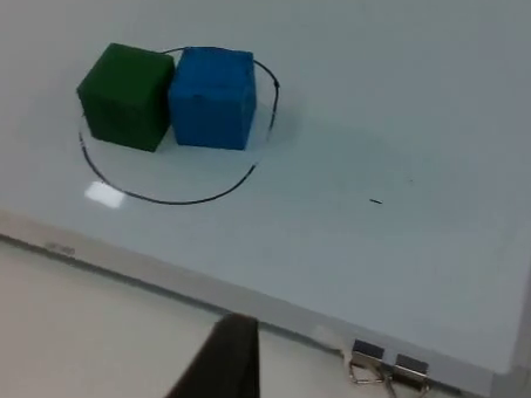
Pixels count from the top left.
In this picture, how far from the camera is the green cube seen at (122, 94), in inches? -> 18.7in
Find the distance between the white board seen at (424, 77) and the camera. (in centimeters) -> 55.1cm
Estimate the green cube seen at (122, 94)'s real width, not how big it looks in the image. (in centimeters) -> 5.8cm
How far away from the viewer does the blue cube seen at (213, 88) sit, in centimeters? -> 47.1cm
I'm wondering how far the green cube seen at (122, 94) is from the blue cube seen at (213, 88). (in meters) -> 0.061m
